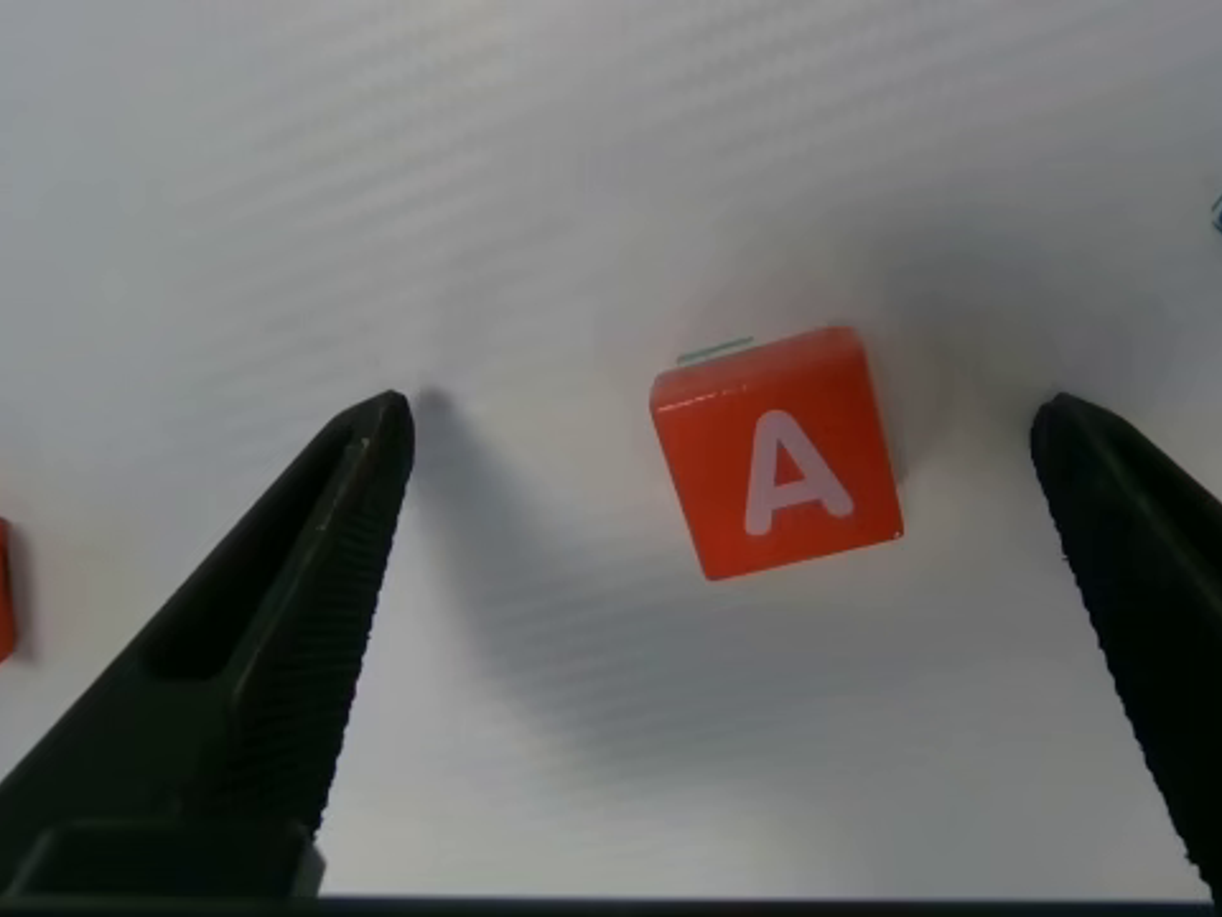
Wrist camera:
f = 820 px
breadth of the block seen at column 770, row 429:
29 millimeters
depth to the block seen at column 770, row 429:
112 millimeters
